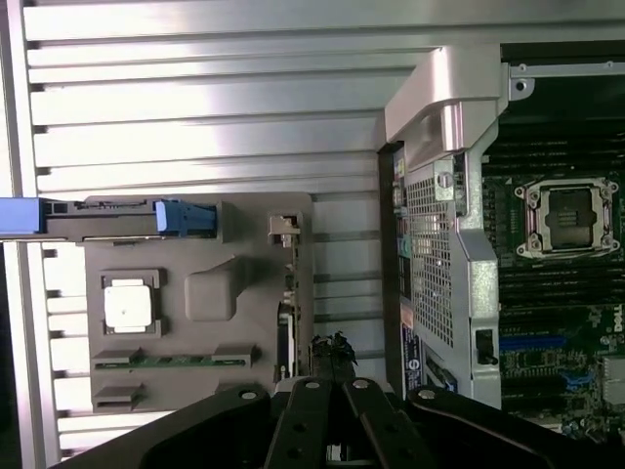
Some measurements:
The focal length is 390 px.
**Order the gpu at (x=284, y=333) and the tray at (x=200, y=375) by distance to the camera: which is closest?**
The gpu

